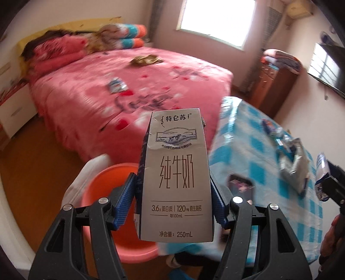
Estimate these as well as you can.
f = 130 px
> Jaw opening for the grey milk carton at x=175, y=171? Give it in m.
0.059 metres.
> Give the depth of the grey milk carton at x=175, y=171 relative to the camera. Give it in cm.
10.2 centimetres.
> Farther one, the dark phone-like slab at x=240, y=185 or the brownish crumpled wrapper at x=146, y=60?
The brownish crumpled wrapper.
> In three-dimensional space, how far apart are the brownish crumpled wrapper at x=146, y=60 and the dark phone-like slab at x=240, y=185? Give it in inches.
44.0 inches.
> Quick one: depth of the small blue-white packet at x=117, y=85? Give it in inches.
24.1 inches.
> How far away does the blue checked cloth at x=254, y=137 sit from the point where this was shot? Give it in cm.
35.1 centimetres.
